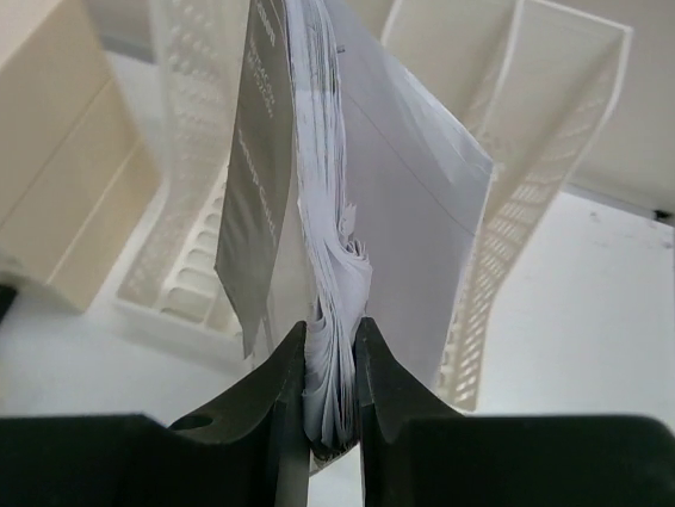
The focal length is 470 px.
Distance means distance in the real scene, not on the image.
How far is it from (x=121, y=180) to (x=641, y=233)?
0.614m

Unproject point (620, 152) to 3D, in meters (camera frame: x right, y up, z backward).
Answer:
(0.338, 0.121, -0.550)

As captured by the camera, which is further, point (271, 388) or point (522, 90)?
point (522, 90)

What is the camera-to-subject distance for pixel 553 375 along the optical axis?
494 mm

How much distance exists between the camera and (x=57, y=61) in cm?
33.6

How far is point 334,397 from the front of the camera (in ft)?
0.366

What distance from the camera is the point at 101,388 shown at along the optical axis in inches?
17.59

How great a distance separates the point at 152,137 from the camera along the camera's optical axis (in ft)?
1.883

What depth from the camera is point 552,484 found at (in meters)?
0.030

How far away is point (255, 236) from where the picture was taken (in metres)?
0.191

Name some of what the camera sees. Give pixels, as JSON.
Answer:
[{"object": "booklet", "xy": [376, 206]}]

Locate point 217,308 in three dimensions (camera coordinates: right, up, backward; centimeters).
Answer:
(-12.3, -5.6, -48.6)

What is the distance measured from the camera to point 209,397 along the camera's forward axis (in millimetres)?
452

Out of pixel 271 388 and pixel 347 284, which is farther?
pixel 347 284

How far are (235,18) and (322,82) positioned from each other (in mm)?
321

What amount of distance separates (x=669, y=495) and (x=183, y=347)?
481 millimetres

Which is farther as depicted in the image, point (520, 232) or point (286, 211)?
point (520, 232)

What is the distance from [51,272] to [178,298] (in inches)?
4.68
